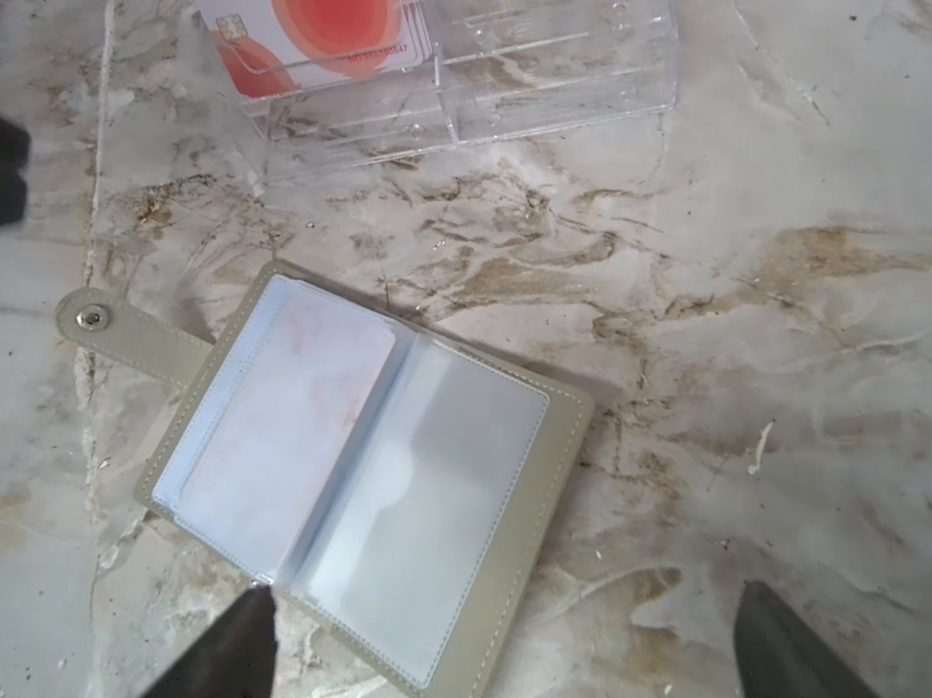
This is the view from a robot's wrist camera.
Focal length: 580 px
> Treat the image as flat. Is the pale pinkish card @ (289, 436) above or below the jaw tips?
above
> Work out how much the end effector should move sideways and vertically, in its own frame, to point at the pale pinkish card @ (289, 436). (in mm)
84 to the left / 58 down
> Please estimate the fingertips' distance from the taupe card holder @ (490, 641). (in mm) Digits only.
99
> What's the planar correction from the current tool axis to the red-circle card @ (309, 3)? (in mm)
84 to the left / 79 up
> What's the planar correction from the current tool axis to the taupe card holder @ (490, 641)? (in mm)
6 to the left / 84 down
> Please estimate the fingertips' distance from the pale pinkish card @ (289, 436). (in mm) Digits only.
150
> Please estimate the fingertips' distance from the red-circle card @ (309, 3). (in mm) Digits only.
232
